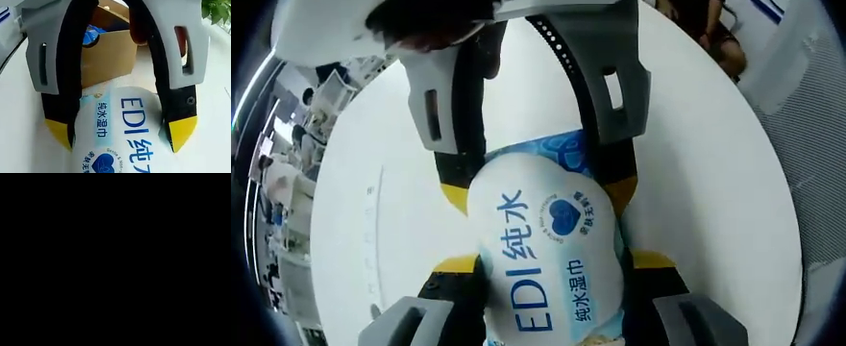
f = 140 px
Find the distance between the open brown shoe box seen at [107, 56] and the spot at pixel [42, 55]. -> 5.3 in
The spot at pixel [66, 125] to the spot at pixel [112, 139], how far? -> 1.4 in
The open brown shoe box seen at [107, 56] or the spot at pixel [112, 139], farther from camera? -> the open brown shoe box seen at [107, 56]
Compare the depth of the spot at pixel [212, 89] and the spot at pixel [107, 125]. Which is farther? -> the spot at pixel [212, 89]
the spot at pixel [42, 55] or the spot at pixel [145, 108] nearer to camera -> the spot at pixel [42, 55]
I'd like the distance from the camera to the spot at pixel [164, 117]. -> 3.2 in
